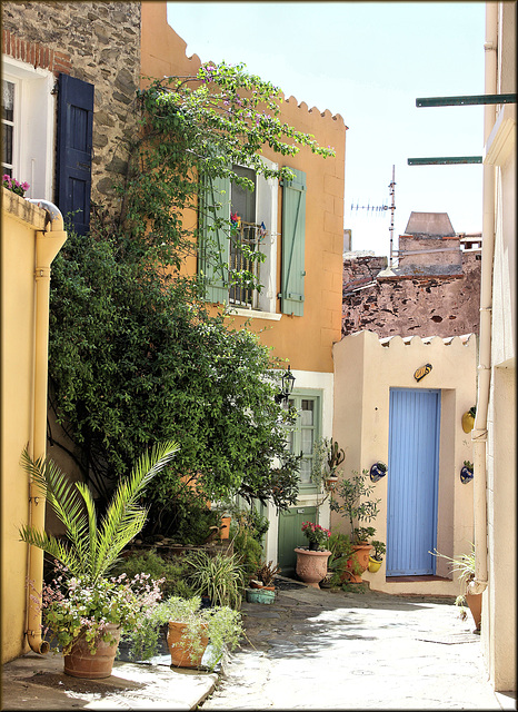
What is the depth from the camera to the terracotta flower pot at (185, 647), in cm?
542.2
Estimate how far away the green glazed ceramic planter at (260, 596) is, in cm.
816.4
